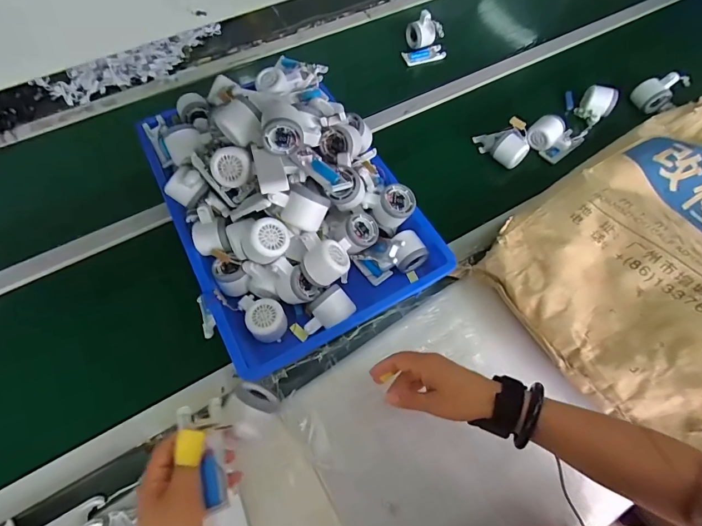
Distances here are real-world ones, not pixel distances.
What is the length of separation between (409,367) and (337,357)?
18.1 cm

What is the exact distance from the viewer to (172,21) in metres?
0.169

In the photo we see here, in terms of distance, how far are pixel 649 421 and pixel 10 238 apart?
3.827 feet

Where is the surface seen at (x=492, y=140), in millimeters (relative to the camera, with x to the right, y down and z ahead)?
(295, -255, 761)

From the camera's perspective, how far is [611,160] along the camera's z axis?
2.166ft

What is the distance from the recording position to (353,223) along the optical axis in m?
0.582

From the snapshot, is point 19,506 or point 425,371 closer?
point 425,371

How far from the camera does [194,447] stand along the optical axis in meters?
0.347

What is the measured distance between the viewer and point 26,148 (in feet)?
2.505

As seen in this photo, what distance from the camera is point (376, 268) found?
25.01 inches

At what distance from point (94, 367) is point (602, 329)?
0.831 m

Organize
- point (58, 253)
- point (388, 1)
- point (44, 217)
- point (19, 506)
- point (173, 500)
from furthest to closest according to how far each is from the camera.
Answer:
point (388, 1), point (44, 217), point (58, 253), point (19, 506), point (173, 500)

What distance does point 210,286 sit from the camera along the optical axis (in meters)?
0.562

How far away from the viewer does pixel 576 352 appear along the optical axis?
52.7 cm

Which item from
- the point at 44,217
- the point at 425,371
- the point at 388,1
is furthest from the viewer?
the point at 388,1

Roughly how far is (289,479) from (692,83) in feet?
3.471

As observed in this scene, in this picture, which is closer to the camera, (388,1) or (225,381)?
(225,381)

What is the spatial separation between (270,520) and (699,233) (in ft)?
2.611

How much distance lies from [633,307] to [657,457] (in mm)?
256

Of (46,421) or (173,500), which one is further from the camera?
(46,421)

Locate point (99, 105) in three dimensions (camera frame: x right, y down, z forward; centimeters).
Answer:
(-56.4, -35.3, 82.3)

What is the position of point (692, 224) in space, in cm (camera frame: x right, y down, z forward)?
(58.4, -6.5, 62.6)

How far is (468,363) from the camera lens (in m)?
0.571
